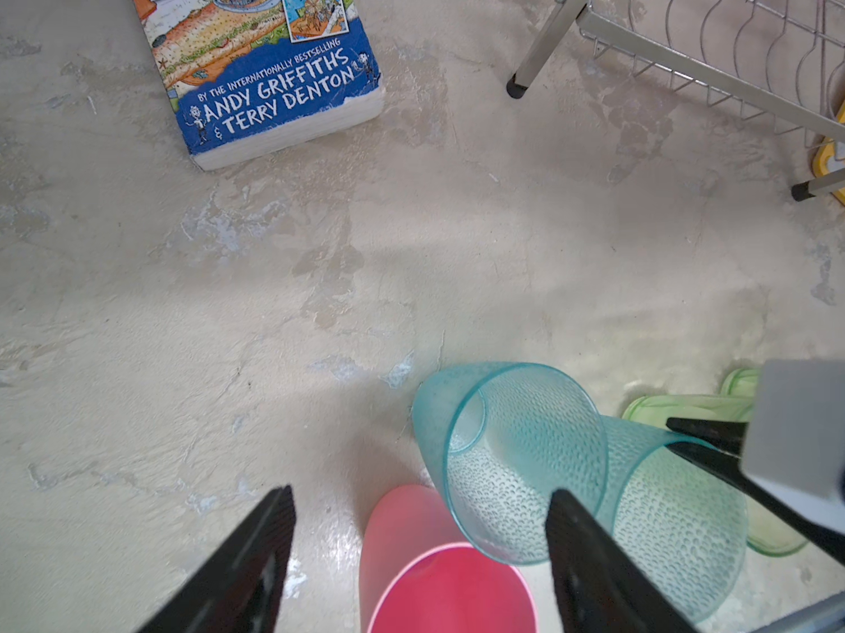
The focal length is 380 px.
Q: To tow the book further from the centre of the photo, which side of it should the rope be tied to, left or right?
A. right
B. left
A: B
Q: With respect to the book, does a leftward slide of the gripper in the camera image move it away from it or toward it?
A. toward it
B. away from it
A: A
Q: If this image loads line by line from the top down, which of the book or the pink cup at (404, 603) appears on screen first?
A. the pink cup
B. the book
A: B
